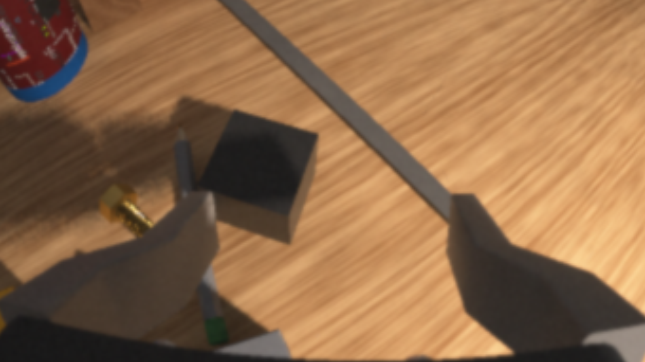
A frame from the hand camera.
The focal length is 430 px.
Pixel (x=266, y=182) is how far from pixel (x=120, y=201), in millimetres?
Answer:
81 mm
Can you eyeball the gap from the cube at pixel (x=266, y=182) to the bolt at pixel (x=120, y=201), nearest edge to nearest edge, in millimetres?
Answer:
24 mm
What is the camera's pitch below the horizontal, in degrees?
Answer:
65°
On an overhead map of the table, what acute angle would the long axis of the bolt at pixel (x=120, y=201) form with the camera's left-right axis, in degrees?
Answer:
37°
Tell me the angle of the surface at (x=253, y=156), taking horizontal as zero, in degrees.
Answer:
0°
